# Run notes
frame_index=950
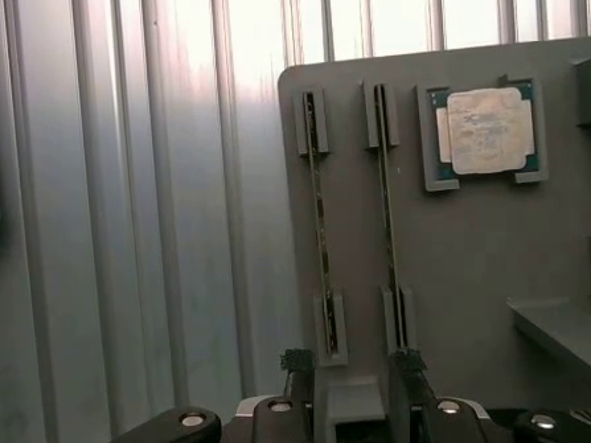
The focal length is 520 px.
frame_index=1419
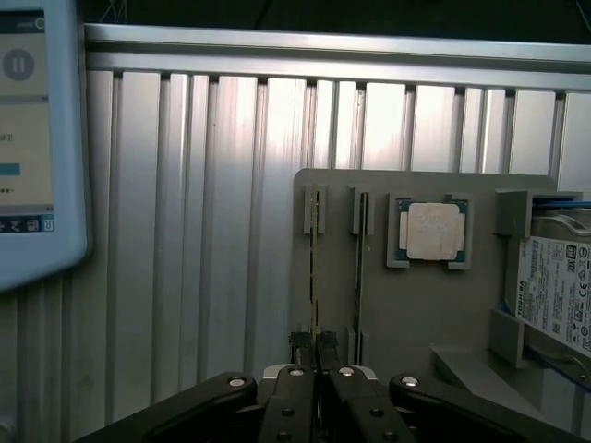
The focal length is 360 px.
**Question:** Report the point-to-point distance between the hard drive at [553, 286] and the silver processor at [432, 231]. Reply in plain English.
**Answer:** Just about 8.3 cm.

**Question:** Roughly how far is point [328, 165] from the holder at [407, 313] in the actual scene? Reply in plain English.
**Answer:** It's about 13.4 cm.

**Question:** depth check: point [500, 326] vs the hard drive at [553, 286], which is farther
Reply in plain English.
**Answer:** That's point [500, 326].

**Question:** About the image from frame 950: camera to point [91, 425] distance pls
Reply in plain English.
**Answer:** Estimated at 31.3 cm.

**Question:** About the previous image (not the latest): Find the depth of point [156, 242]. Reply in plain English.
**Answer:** I'd estimate 30.1 cm.

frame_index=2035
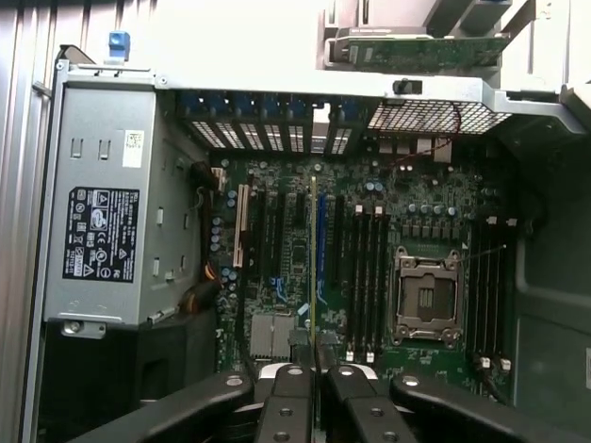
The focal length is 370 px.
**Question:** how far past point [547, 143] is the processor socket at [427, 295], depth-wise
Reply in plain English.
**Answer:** Around 8.4 cm deeper.

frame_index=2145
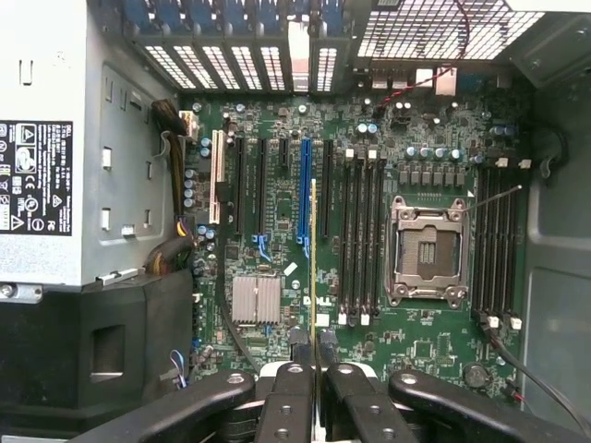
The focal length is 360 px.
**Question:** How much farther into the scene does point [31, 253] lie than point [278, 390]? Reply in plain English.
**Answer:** 10.9 cm more distance.

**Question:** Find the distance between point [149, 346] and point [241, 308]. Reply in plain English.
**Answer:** It comes to 11.0 cm.

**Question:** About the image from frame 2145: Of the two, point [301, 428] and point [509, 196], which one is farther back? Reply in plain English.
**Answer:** My answer is point [509, 196].

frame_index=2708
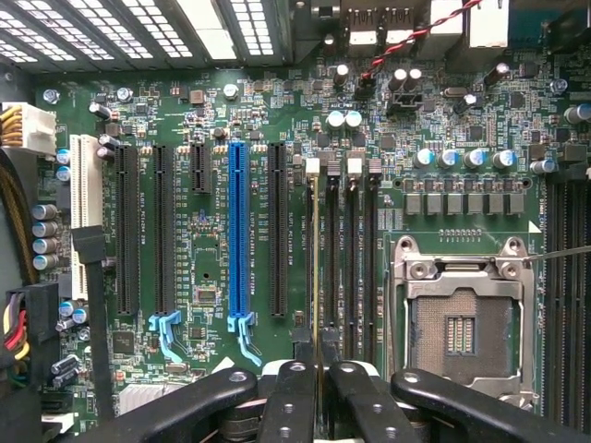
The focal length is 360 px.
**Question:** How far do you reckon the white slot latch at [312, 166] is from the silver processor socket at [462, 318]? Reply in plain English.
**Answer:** I'd say 11.2 cm.

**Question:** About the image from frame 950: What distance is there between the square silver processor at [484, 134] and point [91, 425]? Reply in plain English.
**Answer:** Looks like 27.6 cm.

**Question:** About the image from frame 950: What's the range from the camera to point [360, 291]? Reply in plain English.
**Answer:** Looks like 28.7 cm.

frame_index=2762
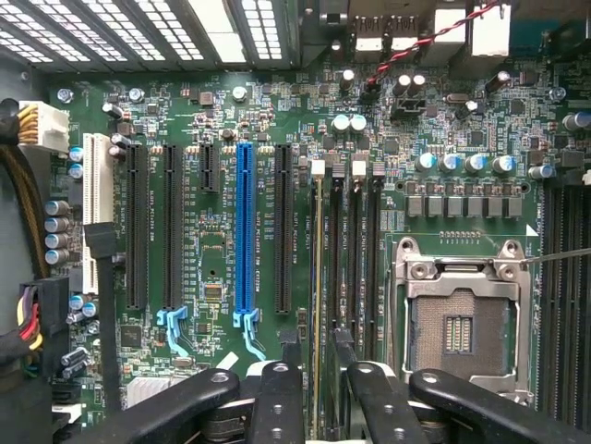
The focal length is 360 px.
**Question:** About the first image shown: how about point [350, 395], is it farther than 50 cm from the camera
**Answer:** No

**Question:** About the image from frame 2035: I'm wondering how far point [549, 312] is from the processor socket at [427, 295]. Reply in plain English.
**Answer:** Best guess: 10.6 cm.

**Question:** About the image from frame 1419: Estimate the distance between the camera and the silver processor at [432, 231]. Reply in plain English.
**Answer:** The camera is 27.5 cm from the silver processor at [432, 231].

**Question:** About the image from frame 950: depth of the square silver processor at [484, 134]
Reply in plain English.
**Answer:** 26.3 cm from the camera.

